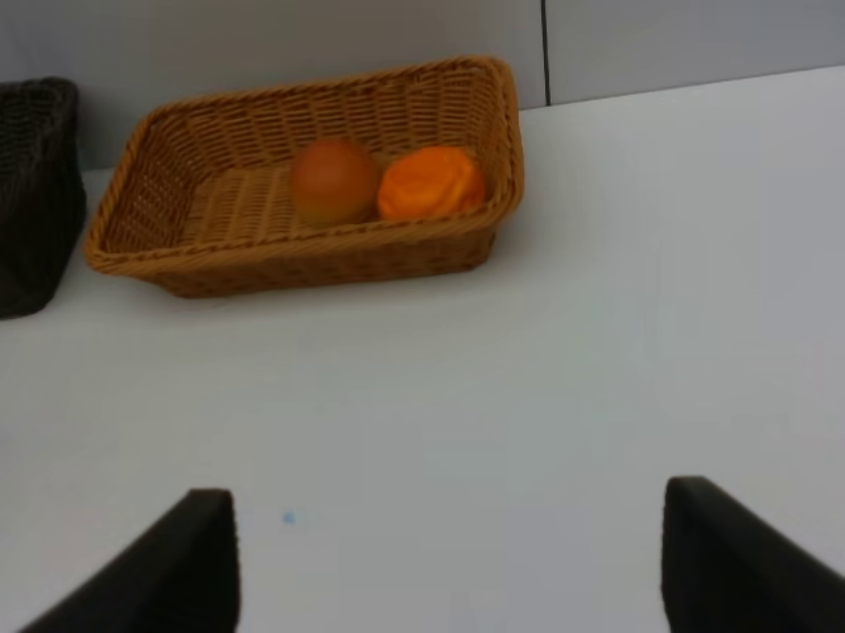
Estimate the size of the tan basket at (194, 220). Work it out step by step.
Physical size ≈ 28.7 cm
Edge pixels: (99, 209), (522, 156)
Size in pixels = √((522 − 99)² + (209 − 156)²) = 426 px
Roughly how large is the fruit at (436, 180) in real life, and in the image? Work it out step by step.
Physical size ≈ 6.9 cm
Edge pixels: (380, 187), (482, 176)
Size in pixels = √((482 − 380)² + (187 − 176)²) = 103 px
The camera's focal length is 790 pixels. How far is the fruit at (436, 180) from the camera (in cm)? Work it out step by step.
Distance = focal length × physical size ÷ size in pixels = 790 × 6.9 ÷ 103 = 52.9 cm
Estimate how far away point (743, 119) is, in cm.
61.2
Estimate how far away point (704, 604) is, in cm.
10.3
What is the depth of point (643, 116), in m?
0.634
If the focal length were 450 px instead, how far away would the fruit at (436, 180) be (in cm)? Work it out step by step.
Distance = focal length × physical size ÷ size in pixels = 450 × 6.9 ÷ 103 = 30.1 cm
